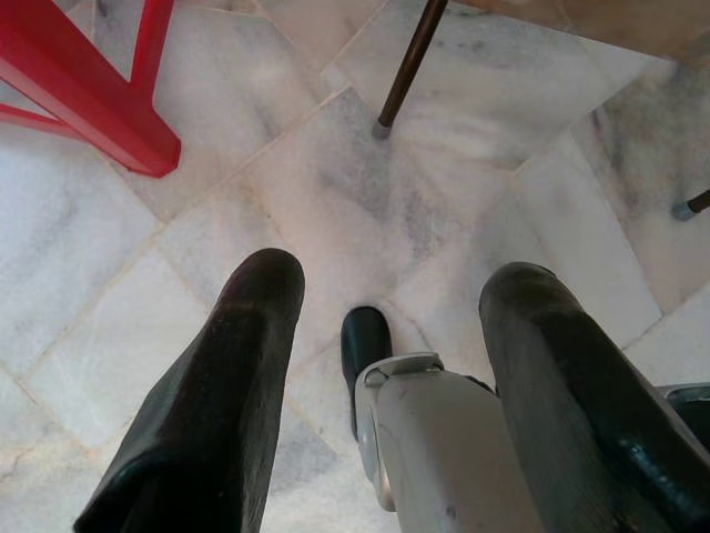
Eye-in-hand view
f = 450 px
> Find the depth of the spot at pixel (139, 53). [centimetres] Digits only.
51.9
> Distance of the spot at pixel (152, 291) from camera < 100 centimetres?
yes
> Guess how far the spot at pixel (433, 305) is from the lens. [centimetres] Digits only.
65.2
